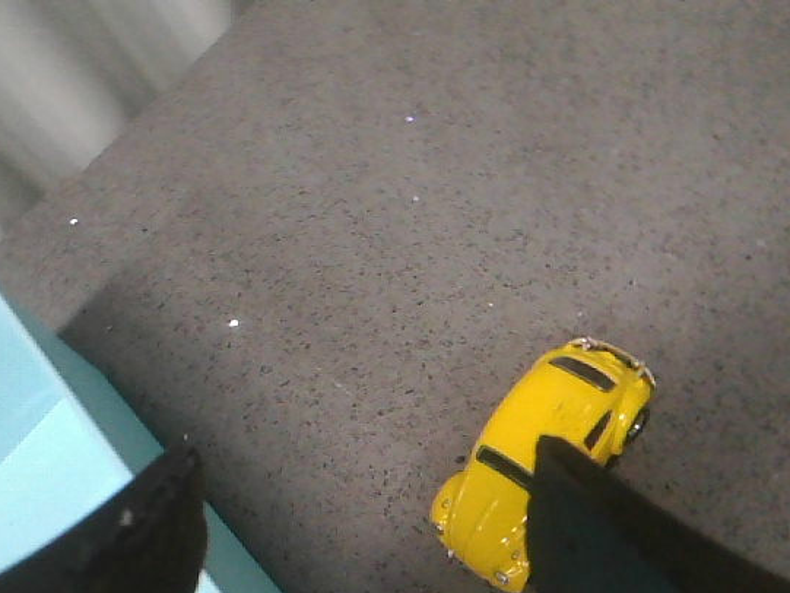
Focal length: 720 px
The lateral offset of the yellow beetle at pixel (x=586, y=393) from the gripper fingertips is 8.9 cm to the right.
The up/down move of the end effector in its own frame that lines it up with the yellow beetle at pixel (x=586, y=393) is 5.0 cm down.
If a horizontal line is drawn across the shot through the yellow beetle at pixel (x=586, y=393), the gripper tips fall below it.
